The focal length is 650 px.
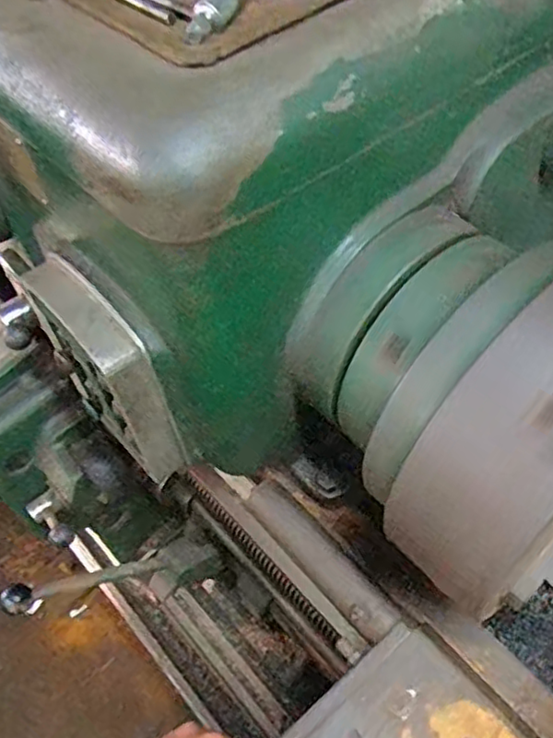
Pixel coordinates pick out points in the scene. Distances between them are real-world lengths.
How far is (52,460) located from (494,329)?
53.3 cm

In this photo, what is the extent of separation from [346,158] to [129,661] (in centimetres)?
130.8

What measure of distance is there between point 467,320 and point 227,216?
145 mm

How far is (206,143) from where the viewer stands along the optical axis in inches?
13.31

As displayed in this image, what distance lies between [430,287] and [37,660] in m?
1.38

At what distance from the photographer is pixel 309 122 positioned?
1.168ft

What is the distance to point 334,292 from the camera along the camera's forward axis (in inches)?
17.12

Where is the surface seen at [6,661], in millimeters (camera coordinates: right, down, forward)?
(-597, 651, 1431)

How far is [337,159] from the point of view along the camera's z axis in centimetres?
38.3

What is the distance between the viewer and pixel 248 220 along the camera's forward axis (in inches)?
14.34

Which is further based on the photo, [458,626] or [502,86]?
[458,626]

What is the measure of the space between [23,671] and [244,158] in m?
1.44

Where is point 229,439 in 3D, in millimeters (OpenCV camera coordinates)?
(-36, 54, 495)

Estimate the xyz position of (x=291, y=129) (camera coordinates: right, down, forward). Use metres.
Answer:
(0.008, -0.127, 0.351)

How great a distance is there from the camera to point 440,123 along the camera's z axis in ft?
1.39

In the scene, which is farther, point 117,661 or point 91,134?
point 117,661

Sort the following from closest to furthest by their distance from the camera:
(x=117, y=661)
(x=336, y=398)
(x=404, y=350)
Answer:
(x=404, y=350) → (x=336, y=398) → (x=117, y=661)

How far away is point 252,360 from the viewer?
0.45 meters

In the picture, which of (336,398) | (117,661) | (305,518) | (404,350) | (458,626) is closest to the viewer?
(404,350)

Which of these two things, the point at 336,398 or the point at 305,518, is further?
the point at 305,518

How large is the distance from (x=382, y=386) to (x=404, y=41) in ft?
0.67

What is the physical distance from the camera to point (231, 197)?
346 mm

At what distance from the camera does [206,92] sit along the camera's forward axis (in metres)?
0.35
